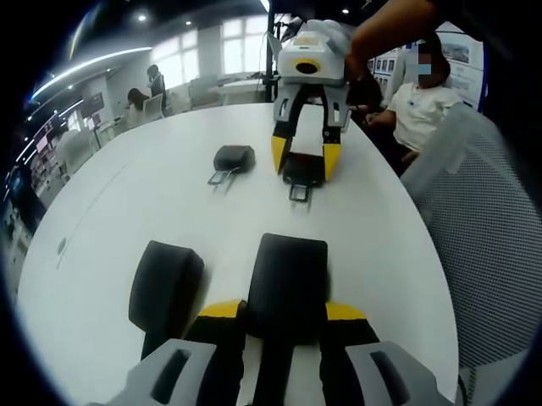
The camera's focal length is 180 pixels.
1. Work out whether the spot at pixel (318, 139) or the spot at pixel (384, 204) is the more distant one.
the spot at pixel (318, 139)
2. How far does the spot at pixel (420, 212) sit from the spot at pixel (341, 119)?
188 millimeters
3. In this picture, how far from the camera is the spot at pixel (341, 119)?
190 millimeters
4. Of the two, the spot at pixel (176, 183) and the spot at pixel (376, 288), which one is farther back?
the spot at pixel (176, 183)
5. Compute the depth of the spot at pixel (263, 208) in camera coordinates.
197 millimeters
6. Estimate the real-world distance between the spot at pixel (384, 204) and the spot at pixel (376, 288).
119 millimeters
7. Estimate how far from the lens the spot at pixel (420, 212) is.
220 millimeters
